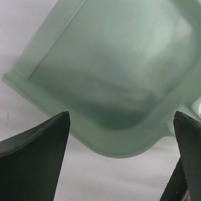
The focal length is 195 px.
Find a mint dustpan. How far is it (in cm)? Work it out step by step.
Pixel: (126, 63)
Edges: (55, 4), (200, 107)
Size in the image = sqrt((200 - 55)^2 + (107 - 4)^2) = 178 px
True size: about 13.5 cm
Distance = focal length * true size / size in the image = 195 * 13.5 / 178 = 14.8 cm
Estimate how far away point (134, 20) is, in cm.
14.7
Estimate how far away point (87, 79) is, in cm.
16.3
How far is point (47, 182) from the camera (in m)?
0.108
